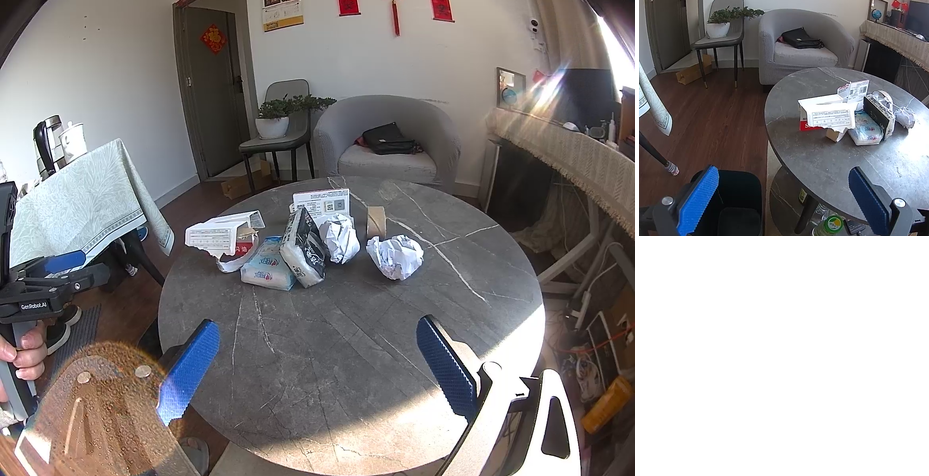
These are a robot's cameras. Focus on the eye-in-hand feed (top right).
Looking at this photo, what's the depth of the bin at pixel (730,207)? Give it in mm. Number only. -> 603
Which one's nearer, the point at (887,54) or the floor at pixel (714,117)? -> floor at pixel (714,117)
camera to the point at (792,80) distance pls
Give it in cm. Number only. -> 40.6
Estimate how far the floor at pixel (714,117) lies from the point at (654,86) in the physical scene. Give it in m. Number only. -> 1.159
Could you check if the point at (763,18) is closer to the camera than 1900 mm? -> yep
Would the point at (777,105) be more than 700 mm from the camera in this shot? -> nope
